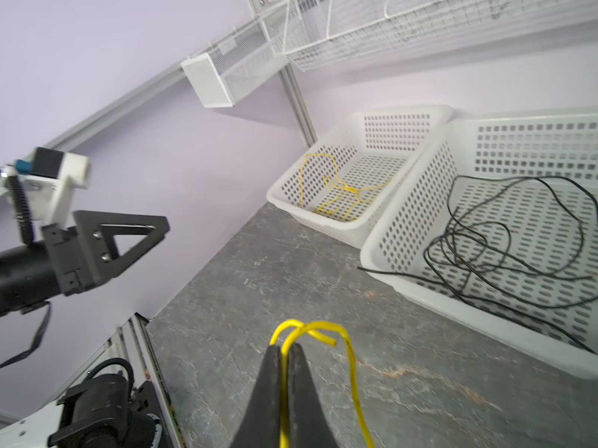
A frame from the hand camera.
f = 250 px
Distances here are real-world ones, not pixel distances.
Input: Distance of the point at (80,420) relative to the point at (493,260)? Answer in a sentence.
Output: The Euclidean distance from the point at (493,260) to the point at (80,420) measures 58.5 centimetres.
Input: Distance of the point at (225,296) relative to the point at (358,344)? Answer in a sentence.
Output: The Euclidean distance from the point at (358,344) to the point at (225,296) measures 30.4 centimetres.
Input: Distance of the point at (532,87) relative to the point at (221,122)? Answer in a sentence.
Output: The Euclidean distance from the point at (221,122) to the point at (532,87) measures 64.8 centimetres.
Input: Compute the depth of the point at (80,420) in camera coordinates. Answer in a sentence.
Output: From where the picture was taken, the point at (80,420) is about 30.4 centimetres away.
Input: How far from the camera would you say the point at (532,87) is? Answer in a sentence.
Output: From the viewpoint of this photo, the point at (532,87) is 44.7 centimetres away.
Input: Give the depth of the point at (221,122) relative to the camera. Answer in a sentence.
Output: The picture puts the point at (221,122) at a depth of 66.8 centimetres.
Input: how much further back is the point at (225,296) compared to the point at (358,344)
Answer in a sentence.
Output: The depth of the point at (225,296) exceeds that of the point at (358,344) by 17.2 centimetres.
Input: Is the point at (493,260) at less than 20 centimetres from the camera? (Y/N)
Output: N
